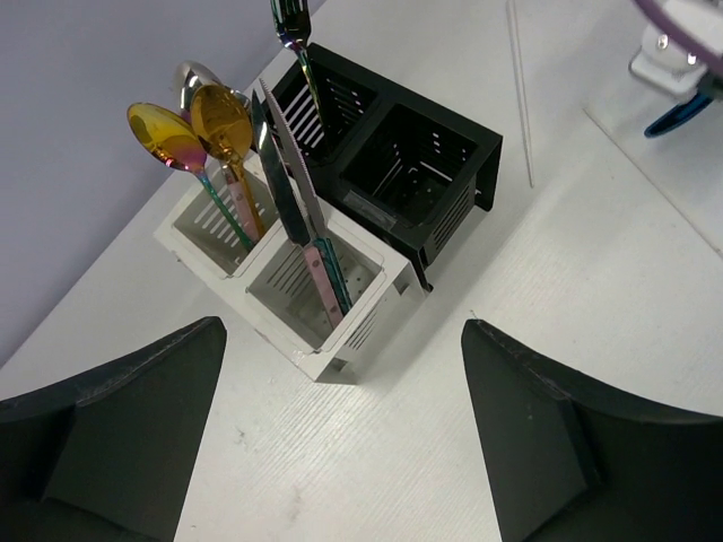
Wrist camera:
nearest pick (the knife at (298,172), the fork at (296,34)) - the knife
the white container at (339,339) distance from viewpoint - 303 mm
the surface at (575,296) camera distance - 399 mm
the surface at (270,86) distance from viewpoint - 537 mm
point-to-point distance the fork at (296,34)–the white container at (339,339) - 249 mm
